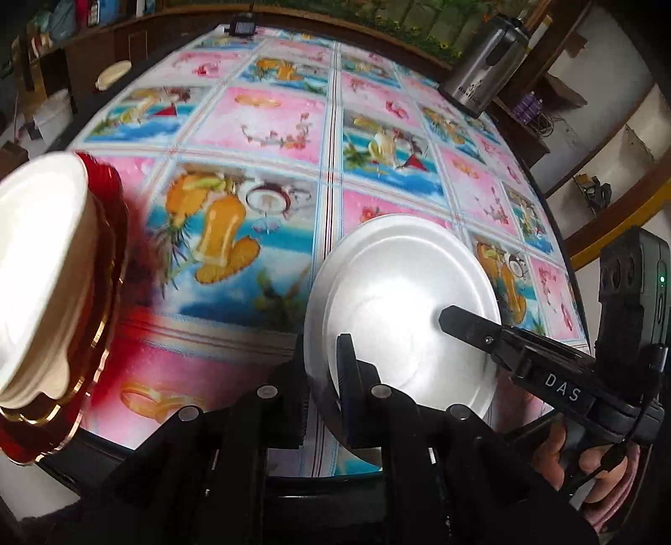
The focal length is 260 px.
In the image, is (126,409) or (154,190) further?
(154,190)

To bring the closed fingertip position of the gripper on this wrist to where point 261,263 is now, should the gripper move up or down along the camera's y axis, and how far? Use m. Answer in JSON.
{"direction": "up", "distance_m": 0.042}

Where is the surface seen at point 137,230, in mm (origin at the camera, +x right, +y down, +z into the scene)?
(-131, -31, 146)

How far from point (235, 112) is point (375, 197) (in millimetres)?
174

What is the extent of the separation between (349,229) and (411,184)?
0.350 ft

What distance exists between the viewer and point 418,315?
159 millimetres

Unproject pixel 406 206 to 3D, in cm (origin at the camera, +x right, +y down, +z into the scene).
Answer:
(7.9, -6.5, 23.0)

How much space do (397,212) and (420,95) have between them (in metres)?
0.384

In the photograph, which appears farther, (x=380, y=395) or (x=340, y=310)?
(x=340, y=310)

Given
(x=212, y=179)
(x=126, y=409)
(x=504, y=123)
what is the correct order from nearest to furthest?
(x=126, y=409)
(x=212, y=179)
(x=504, y=123)

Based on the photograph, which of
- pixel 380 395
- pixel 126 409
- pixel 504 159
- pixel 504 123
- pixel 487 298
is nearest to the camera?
pixel 380 395

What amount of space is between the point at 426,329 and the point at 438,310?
15 millimetres

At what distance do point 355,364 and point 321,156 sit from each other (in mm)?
197

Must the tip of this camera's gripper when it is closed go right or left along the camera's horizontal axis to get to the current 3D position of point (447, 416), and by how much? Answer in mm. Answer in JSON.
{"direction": "right", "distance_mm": 39}

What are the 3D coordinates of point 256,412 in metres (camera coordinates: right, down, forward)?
(-0.019, 0.040, 0.066)

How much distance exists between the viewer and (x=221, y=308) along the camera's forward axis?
0.145 m

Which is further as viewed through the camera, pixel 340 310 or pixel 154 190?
pixel 154 190

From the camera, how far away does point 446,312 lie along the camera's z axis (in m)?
0.152

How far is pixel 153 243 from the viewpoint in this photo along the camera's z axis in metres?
0.147

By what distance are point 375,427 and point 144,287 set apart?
0.486ft

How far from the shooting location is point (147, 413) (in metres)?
0.103

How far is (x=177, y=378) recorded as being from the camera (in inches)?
4.66

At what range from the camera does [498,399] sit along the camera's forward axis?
6.74 inches

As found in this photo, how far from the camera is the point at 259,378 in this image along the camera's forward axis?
13.4 cm

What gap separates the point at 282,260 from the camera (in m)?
0.170

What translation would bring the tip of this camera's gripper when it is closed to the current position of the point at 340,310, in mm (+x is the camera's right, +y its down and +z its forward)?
(10, -16, 8)

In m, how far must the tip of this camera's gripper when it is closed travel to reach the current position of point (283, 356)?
0.029
